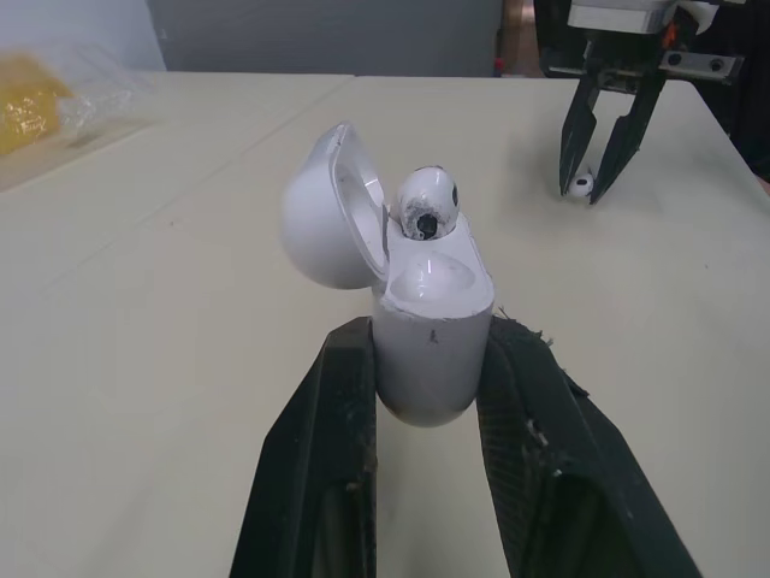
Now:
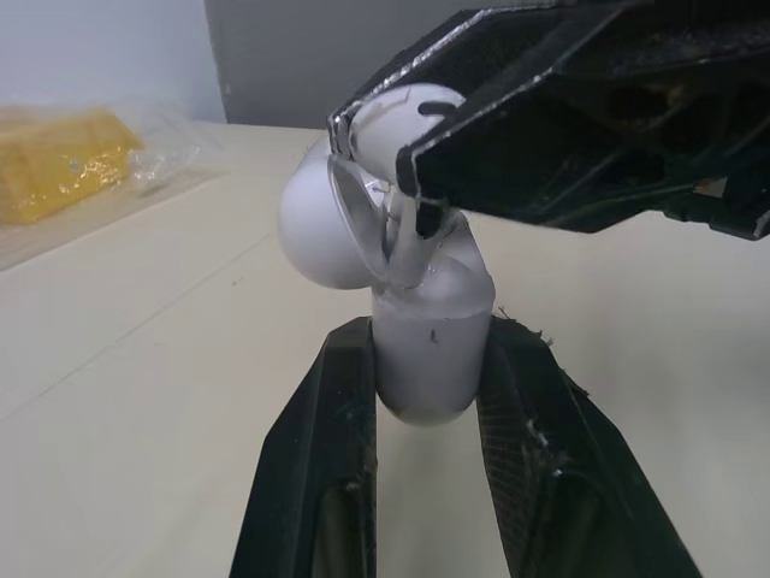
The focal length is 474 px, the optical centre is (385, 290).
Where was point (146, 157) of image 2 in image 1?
[73, 103]
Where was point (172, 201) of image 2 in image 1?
[105, 151]
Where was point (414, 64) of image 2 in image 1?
moved
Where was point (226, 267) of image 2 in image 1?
[164, 215]
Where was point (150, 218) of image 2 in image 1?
[81, 169]
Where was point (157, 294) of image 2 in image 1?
[88, 244]
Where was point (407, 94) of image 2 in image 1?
moved
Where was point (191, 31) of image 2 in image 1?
out of view
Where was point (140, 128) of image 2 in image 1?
[64, 72]
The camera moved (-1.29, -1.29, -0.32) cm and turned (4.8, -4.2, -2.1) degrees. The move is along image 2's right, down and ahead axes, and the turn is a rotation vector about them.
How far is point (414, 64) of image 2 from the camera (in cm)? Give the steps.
Same point in image 1: it moved, so can't triangulate
Depth by eye ≈ 6.8 cm
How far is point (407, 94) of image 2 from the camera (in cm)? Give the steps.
Same point in image 1: it moved, so can't triangulate
Depth by eye ≈ 6.2 cm
